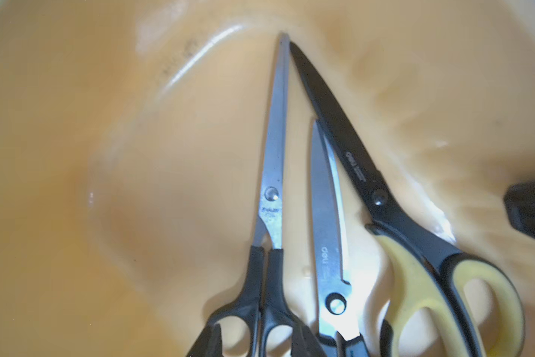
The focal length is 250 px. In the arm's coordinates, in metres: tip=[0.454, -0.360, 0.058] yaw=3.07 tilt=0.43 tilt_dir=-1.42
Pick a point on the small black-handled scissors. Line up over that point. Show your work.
Small black-handled scissors: pixel (261, 307)
Spot straight below the gripper: (267, 287)
Gap right in the image ≈ -0.004 m
Gap up in the image ≈ -0.011 m
Image right, in the arm's axes = (cos(yaw), sin(yaw)) = (cos(3.07), sin(3.07)) = (-0.997, 0.072)
Image up, in the arm's axes = (-sin(yaw), cos(yaw)) = (-0.072, -0.997)
Move = gap right * image right + gap up * image up = -0.004 * (-0.997, 0.072) + (-0.011) * (-0.072, -0.997) = (0.005, 0.011) m
Target = tip + move = (0.454, -0.360) + (0.005, 0.011) = (0.459, -0.349) m
Length of the move = sqrt(0.005^2 + 0.011^2) = 0.012 m
Lined up before the move (within 0.02 m)? 0.012 < 0.02, so yes
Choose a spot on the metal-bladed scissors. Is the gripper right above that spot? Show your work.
Metal-bladed scissors: pixel (433, 270)
Spot straight below the gripper: (267, 287)
Gap right in the image ≈ 0.081 m
Gap up in the image ≈ 0.010 m
Image right, in the arm's axes = (cos(yaw), sin(yaw)) = (cos(3.07), sin(3.07)) = (-0.997, 0.072)
Image up, in the arm's axes = (-sin(yaw), cos(yaw)) = (-0.072, -0.997)
Move = gap right * image right + gap up * image up = 0.081 * (-0.997, 0.072) + 0.010 * (-0.072, -0.997) = (-0.081, -0.004) m
Target = tip + move = (0.454, -0.360) + (-0.081, -0.004) = (0.373, -0.364) m
Length of the move = sqrt((-0.081)^2 + (-0.004)^2) = 0.081 m
Lined up (within 0.02 m)? 0.081 >= 0.02, so no
